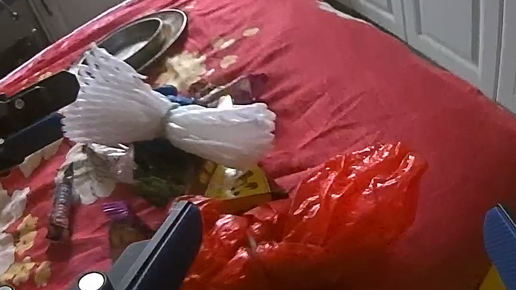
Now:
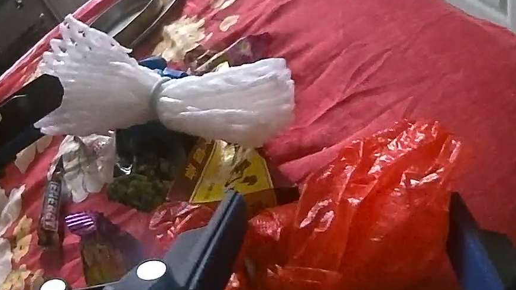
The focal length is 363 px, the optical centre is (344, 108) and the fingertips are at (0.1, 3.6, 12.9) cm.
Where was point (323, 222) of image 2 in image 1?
[311, 211]
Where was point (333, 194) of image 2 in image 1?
[320, 191]
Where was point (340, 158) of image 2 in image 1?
[326, 168]
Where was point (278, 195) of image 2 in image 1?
[273, 197]
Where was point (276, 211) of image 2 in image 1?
[274, 204]
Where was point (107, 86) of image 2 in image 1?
[126, 107]
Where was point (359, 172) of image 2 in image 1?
[339, 177]
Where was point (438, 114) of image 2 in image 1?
[400, 141]
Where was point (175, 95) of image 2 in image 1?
[180, 123]
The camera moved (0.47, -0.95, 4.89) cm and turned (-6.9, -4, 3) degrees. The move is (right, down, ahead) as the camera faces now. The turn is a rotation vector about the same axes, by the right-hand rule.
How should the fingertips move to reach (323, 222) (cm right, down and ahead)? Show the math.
Same point in image 1: (311, 211)
Lens distortion: small
Corrected for the turn = (311, 211) rotated by (6.9, 4, -3) degrees = (341, 166)
Parallax in y = 166 − 222 = -56 px
Pixels from centre = 166 − 108 = 58 px
Depth = (focal length × move down − pixels from centre × move ahead) ÷ parallax = (363 × (-0.95) − 58 × 4.89) ÷ (-56) = (-344.85 − 283.62) ÷ (-56) = -628.47 ÷ (-56) = 11.2 cm
Right of the camera ≈ -0.7 cm
Down from the camera ≈ 3.7 cm
From the fingertips = (right, down, depth) − fingertips = (-0.7, 3.7, 11.2) − (0.1, 3.6, 12.9) = (-0.8, 0.1, -1.7) cm
Would closing now pinch that exact spot? yes
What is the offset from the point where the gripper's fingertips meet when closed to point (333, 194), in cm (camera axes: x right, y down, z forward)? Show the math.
Same point in image 1: (320, 191)
Lens distortion: small
Corrected for the turn = (320, 191) rotated by (6.9, 4, -3) degrees = (349, 146)
Parallax in y = 146 − 194 = -48 px
Pixels from centre = 146 − 108 = 38 px
Depth = (focal length × move down − pixels from centre × move ahead) ÷ parallax = (363 × (-0.95) − 38 × 4.89) ÷ (-48) = (-344.85 − 185.82) ÷ (-48) = -530.67 ÷ (-48) = 11.1 cm
Right of the camera = (x − centre x) × depth ÷ focal length = (333 − 344) × 11.1 ÷ 363 = -0.3 cm
Down from the camera = (y − centre y) × depth ÷ focal length = (194 − 108) × 11.1 ÷ 363 = 2.6 cm
From the fingertips = (right, down, depth) − fingertips = (-0.3, 2.6, 11.1) − (0.1, 3.6, 12.9) = (-0.4, -1.0, -1.8) cm
Would closing now pinch that exact spot? maybe
